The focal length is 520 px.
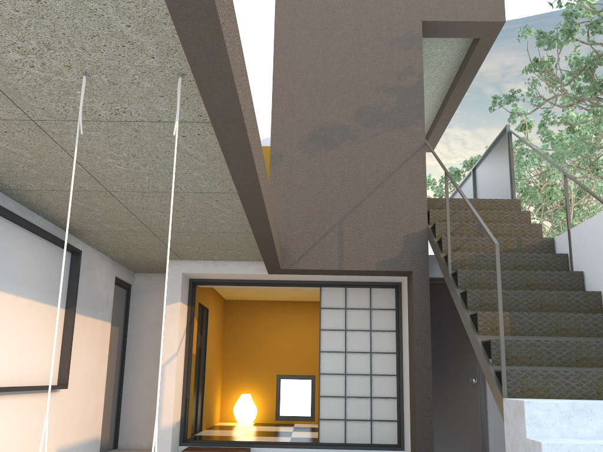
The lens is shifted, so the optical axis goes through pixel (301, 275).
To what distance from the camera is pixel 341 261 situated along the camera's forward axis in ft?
18.4

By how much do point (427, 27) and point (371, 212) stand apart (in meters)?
2.48

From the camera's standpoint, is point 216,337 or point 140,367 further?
point 216,337

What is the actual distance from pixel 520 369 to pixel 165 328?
3737 mm

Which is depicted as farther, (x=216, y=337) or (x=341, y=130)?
(x=216, y=337)

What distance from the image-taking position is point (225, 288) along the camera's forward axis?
7.90m

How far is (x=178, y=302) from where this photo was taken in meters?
5.85

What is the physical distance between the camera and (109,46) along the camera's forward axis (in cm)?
208

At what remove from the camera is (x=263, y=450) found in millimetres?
5886

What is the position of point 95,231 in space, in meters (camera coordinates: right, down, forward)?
(-1.90, -0.40, 4.81)

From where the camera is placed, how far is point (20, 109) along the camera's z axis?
259 centimetres

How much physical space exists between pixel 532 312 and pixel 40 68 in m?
3.62

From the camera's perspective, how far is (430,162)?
1852cm

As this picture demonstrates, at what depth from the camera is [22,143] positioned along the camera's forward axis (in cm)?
298

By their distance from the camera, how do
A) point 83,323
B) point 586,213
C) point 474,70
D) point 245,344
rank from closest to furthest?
point 83,323 → point 474,70 → point 245,344 → point 586,213

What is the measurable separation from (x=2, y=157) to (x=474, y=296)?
3565 mm

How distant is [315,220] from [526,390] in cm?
296

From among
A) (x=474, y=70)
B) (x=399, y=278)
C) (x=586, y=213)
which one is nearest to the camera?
(x=399, y=278)

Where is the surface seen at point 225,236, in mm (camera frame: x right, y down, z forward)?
(-719, -361, 4903)

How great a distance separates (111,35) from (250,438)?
17.8 ft

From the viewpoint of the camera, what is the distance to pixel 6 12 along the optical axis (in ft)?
6.21

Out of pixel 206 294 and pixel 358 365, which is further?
pixel 206 294

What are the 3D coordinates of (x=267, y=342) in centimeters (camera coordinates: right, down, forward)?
(-58, 115, 891)
